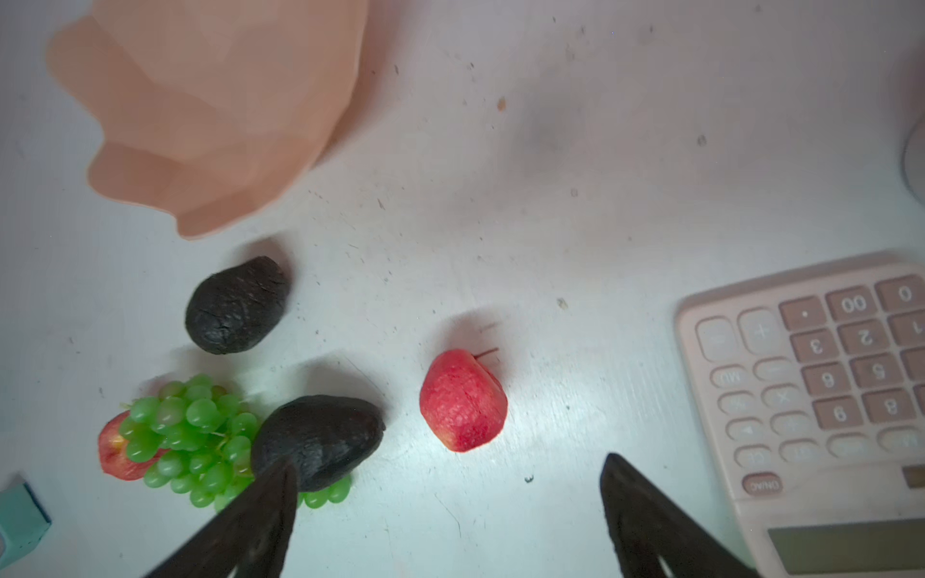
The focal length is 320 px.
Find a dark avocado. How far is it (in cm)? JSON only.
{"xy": [235, 306], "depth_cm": 23.3}
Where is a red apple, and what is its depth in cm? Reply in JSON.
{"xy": [464, 400], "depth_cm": 19.1}
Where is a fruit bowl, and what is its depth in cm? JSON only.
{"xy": [213, 87], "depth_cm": 27.3}
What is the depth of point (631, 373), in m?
0.215
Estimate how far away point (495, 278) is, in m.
0.233
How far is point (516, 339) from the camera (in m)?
0.232
